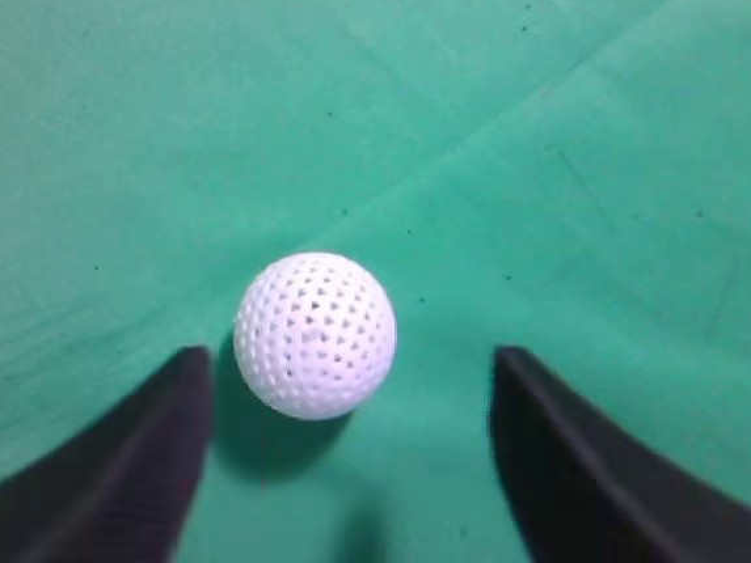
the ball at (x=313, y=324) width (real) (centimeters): 3.8
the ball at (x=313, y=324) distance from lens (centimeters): 14.1
